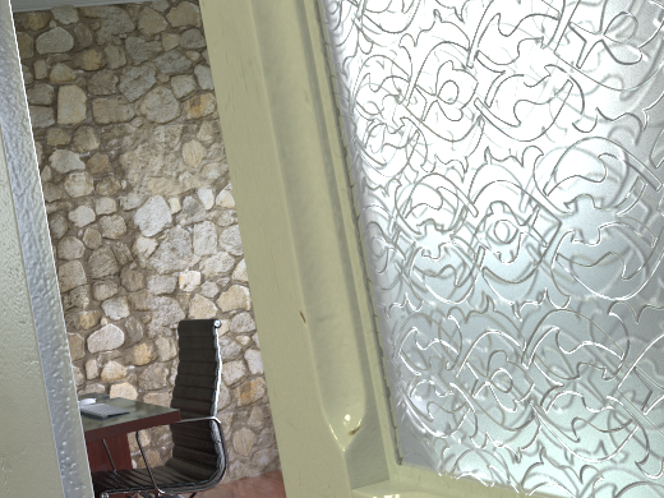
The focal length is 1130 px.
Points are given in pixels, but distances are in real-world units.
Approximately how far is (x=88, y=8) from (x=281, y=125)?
6177mm

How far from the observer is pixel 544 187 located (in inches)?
10.1

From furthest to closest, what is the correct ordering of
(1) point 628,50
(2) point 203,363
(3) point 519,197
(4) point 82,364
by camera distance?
(4) point 82,364
(2) point 203,363
(3) point 519,197
(1) point 628,50

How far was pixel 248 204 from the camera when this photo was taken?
1.24 ft

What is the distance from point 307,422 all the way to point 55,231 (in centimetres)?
591

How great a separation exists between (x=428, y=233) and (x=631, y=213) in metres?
0.08

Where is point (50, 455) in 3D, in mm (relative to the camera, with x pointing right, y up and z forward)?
(-219, -161, 871)

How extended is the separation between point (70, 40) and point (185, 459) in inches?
105

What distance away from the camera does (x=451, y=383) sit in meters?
0.31

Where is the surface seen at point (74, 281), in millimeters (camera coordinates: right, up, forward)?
(-1407, -179, 6103)

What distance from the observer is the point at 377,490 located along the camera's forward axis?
34 cm

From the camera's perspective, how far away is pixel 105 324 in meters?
6.15

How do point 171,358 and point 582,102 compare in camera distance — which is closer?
point 582,102

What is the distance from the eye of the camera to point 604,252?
24cm

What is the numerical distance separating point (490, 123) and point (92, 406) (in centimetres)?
448

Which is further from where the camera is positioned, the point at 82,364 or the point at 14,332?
the point at 82,364

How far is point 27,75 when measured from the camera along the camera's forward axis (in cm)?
606

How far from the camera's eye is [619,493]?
0.25 m

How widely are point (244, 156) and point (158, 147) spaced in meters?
6.09

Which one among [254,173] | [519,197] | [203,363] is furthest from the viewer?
[203,363]

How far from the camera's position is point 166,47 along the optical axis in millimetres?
6422

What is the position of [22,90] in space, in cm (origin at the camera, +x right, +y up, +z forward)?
(-25, 13, 89)

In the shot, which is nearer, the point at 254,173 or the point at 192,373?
the point at 254,173
